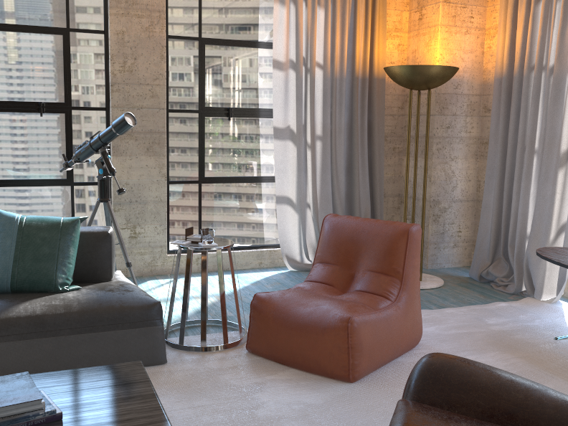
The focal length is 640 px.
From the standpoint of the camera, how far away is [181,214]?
5.69 metres

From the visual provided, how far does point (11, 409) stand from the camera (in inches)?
80.0

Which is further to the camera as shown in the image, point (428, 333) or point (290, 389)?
point (428, 333)

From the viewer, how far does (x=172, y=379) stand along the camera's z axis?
3328 mm

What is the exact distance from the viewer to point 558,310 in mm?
4684

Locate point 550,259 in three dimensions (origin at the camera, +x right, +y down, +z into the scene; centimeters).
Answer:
(166, 29, 396)

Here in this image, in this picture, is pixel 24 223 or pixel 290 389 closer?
pixel 290 389

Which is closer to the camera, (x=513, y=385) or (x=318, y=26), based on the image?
(x=513, y=385)

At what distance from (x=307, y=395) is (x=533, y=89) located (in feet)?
10.7

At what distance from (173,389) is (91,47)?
3189mm

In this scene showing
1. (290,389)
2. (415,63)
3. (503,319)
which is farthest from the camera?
(415,63)

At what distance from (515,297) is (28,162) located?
13.3 feet

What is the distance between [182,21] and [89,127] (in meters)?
1.20

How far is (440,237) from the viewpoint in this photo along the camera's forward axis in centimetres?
605

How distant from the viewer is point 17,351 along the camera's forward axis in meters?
3.23

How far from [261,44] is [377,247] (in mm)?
2696

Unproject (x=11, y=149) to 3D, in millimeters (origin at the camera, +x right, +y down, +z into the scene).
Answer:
(-2182, -509, 5104)

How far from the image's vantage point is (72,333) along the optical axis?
3.32 metres

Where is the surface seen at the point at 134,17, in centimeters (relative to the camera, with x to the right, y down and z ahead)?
(-123, -161, 525)

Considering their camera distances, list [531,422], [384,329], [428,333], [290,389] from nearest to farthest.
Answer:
[531,422], [290,389], [384,329], [428,333]

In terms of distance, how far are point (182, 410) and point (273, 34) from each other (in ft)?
12.0

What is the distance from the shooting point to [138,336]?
3.45m

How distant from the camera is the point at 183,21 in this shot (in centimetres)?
547
